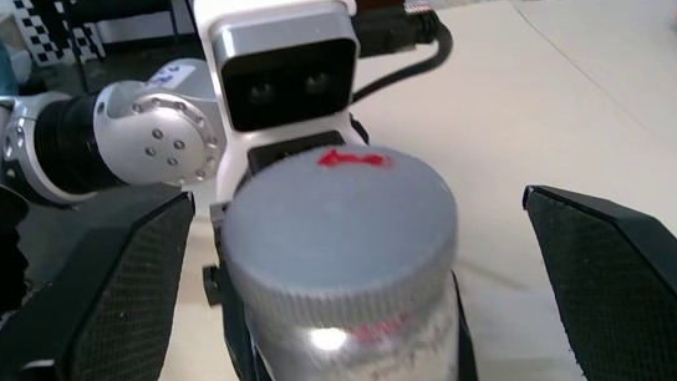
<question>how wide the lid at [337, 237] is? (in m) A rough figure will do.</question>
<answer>0.05</answer>
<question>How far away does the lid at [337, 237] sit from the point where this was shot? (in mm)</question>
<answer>97</answer>
